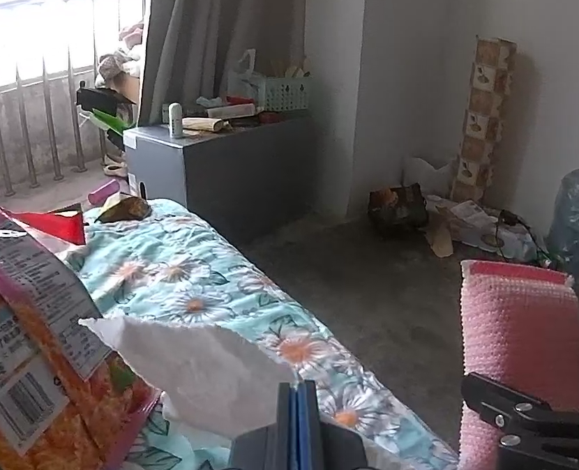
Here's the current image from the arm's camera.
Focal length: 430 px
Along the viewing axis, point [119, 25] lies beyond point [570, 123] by 2 feet.
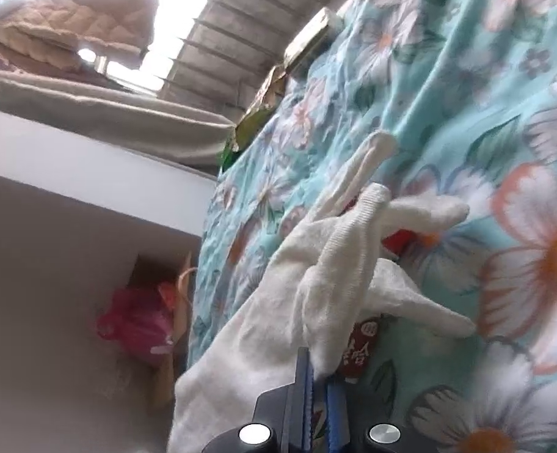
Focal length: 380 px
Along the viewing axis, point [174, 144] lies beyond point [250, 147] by 3 feet.
